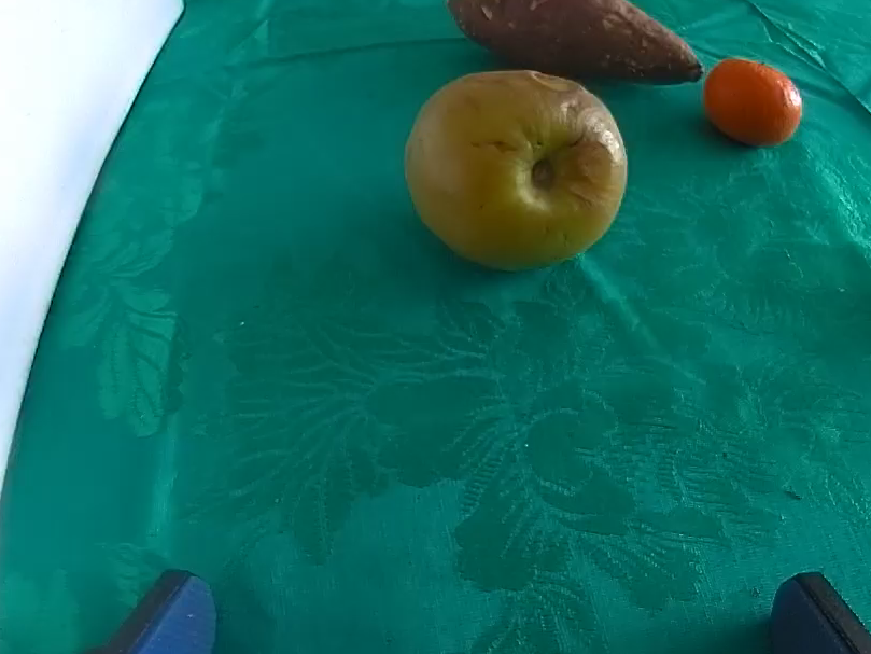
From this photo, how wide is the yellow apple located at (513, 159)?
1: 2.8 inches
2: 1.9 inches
2

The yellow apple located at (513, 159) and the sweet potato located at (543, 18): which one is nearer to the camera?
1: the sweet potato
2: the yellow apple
2

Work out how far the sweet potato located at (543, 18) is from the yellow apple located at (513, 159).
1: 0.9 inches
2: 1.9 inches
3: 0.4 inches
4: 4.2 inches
4

